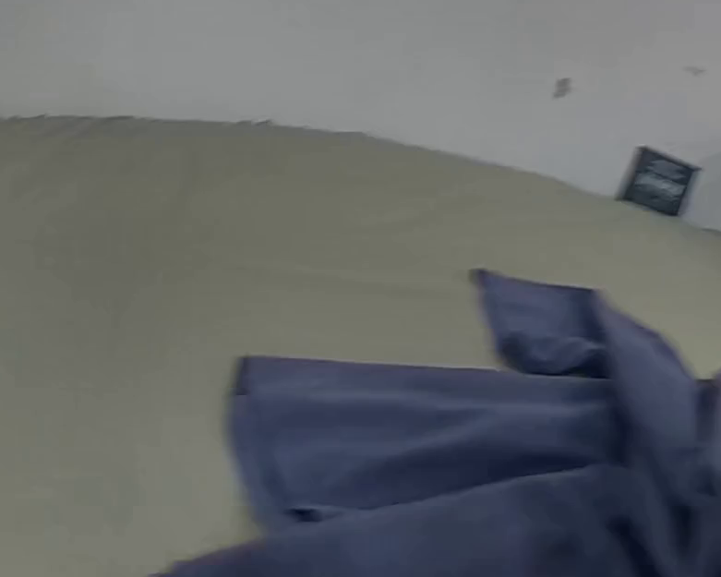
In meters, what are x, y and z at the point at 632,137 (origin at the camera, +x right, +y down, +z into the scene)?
(0.571, -0.374, 1.060)

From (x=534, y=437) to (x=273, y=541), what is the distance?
0.17 metres

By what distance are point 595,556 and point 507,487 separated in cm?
6.1

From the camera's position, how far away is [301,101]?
1.02 m

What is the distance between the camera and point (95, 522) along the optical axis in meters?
0.23

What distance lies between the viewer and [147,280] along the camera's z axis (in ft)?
1.36

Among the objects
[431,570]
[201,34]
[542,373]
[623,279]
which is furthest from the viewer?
[201,34]

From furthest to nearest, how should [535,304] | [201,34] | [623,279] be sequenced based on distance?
[201,34]
[623,279]
[535,304]

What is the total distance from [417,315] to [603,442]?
18.0cm

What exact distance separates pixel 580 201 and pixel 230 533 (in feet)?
2.70

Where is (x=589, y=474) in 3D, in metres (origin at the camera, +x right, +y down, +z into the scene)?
(0.130, 0.104, 0.267)

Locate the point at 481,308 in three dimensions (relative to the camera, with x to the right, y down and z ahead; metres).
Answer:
(0.104, 0.016, 0.450)

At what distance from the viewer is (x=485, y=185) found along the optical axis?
0.81m

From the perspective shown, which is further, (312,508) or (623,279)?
(623,279)

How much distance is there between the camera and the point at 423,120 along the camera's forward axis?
41.19 inches

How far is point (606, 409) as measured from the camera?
0.33 m

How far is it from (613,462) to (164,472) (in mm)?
261

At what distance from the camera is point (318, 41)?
97.1cm

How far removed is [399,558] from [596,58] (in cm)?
108.6

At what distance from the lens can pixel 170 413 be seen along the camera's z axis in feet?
0.96

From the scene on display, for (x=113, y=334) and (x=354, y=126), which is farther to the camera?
(x=354, y=126)

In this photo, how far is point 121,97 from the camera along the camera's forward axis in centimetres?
99.2

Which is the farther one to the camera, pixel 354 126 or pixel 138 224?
pixel 354 126
